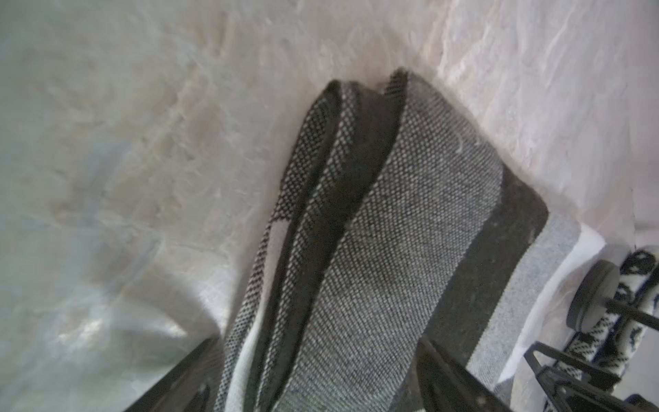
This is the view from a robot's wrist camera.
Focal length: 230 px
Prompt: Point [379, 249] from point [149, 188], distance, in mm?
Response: 82

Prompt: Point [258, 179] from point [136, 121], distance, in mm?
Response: 37

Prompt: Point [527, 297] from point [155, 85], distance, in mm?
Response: 278

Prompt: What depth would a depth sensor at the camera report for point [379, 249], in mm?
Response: 93

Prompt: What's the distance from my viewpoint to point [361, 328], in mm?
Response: 100

